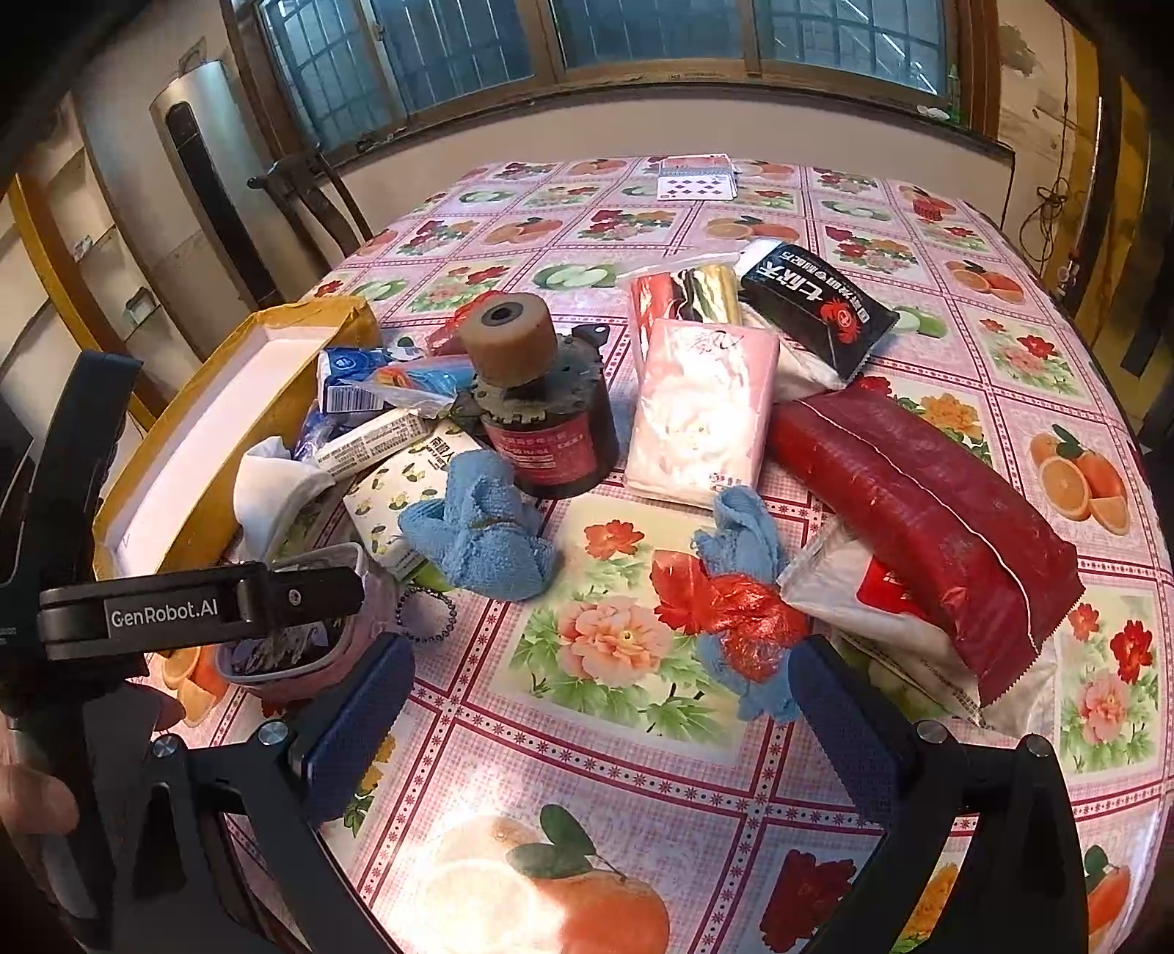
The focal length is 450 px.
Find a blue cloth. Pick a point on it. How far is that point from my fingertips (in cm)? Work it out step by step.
Where the fingertips would meet: pixel (602, 629), depth: about 12.9 cm
Blue cloth: pixel (483, 538), depth: about 16.6 cm
Ahead = object depth - fingertip depth = 16.6 - 12.9 = 3.7 cm
Right of the fingertips: about -4.5 cm
Down from the fingertips: about -2.4 cm
Distance = sqrt(ahead^2 + right^2 + down^2) = sqrt(3.7^2 + (-4.5)^2 + (-2.4)^2) = 6.3 cm
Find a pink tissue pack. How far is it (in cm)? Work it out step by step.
Pixel: (706, 389)
Opposite edges: (638, 401), (766, 424)
Size in the image = sqrt((766 - 638)^2 + (424 - 401)^2) = 130 px
Physical size: about 5.5 cm
Depth = focal length * physical size / size in the image = 450 * 5.5 / 130 = 19.0 cm
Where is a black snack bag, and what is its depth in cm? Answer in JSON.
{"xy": [792, 286], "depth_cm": 23.0}
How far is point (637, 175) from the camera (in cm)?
50.9
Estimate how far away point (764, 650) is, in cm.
13.3
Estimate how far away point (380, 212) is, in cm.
142.9
